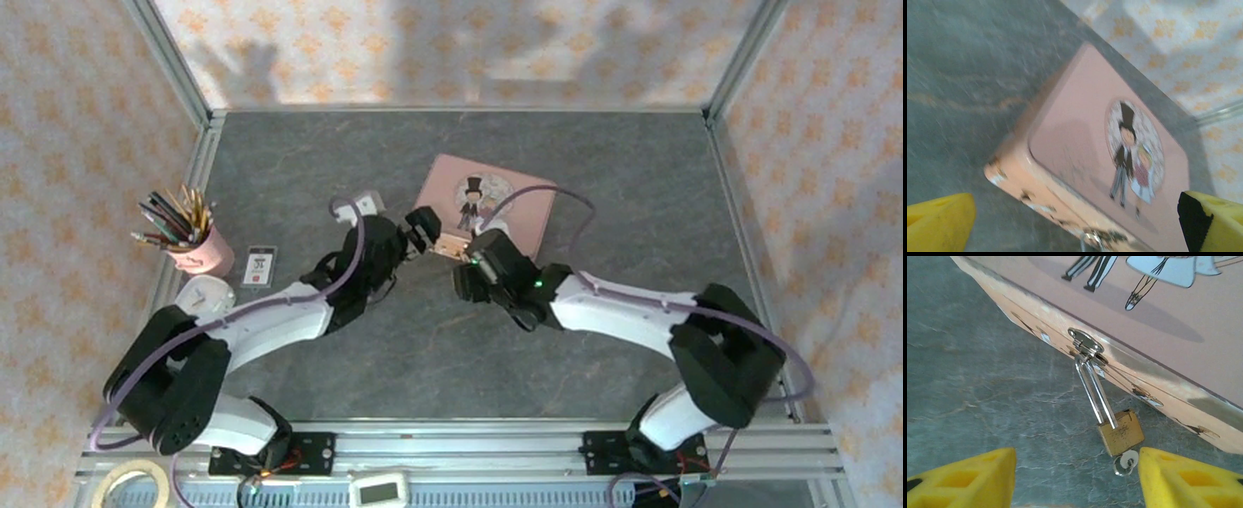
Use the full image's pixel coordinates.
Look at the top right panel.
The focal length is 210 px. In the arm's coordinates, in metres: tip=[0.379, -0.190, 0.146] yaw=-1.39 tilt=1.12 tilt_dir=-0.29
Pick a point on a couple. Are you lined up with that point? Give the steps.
Couple: pixel (1143, 175)
Spot straight below the gripper: (974, 218)
Error right in the image ~ 0.142 m
Error up in the image ~ 0.044 m
Image right, in the arm's axes = (cos(yaw), sin(yaw)) = (cos(-1.39), sin(-1.39)) = (0.180, -0.984)
Image up, in the arm's axes = (-sin(yaw), cos(yaw)) = (0.984, 0.180)
Move = error right * image right + error up * image up = 0.142 * (0.180, -0.984) + 0.044 * (0.984, 0.180) = (0.069, -0.132) m
New position = tip + move = (0.379, -0.190) + (0.069, -0.132) = (0.448, -0.322) m
Distance to move = sqrt(0.069**2 + (-0.132)**2) = 0.149 m
Lined up (within 0.02 m)? 0.149 >= 0.02, so no
